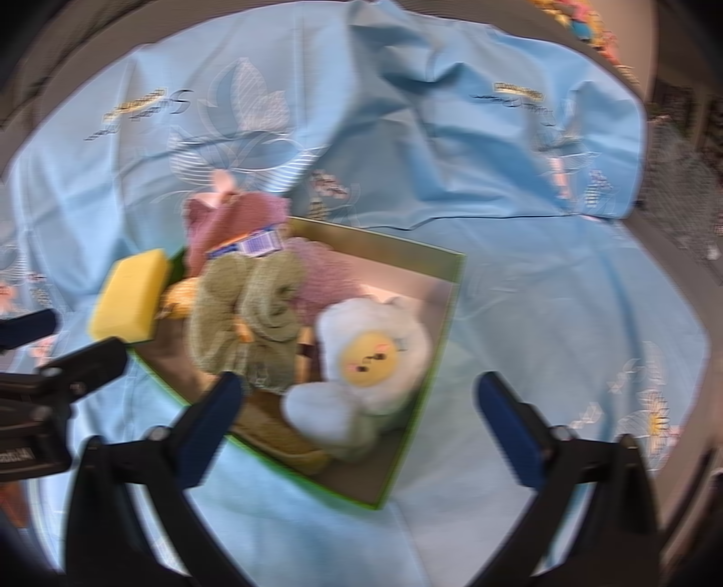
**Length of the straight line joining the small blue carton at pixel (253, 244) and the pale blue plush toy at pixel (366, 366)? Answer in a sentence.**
The actual distance between the small blue carton at pixel (253, 244) and the pale blue plush toy at pixel (366, 366) is close to 0.162 meters.

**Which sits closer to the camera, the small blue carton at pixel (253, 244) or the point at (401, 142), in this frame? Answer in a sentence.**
Of the small blue carton at pixel (253, 244) and the point at (401, 142), the one in front from the camera's view is the small blue carton at pixel (253, 244).

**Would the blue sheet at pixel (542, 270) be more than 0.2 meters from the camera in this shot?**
Yep

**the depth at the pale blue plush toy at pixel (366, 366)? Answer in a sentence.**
Seen from the camera, the pale blue plush toy at pixel (366, 366) lies at a depth of 0.126 meters.

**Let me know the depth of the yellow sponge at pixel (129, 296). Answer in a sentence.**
From the look of it, the yellow sponge at pixel (129, 296) is 0.164 meters from the camera.

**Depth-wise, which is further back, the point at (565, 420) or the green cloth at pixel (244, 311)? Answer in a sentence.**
From the camera's viewpoint, the farther of the point at (565, 420) and the green cloth at pixel (244, 311) is the point at (565, 420).

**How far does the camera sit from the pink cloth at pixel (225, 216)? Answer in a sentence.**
The camera depth at the pink cloth at pixel (225, 216) is 0.239 meters.

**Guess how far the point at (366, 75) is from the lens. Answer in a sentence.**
The point at (366, 75) lies at roughly 0.255 meters from the camera.

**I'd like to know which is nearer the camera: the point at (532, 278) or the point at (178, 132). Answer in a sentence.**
Looking at the point at (532, 278) and the point at (178, 132), what sits nearer the lens is the point at (178, 132).

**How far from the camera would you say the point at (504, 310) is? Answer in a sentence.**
The range from the camera to the point at (504, 310) is 0.275 meters.

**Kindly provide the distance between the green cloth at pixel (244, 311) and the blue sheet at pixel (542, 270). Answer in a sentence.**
A string stretched from the green cloth at pixel (244, 311) to the blue sheet at pixel (542, 270) would measure 0.347 meters.

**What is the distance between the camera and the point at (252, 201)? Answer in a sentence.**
The camera is separated from the point at (252, 201) by 0.250 meters.

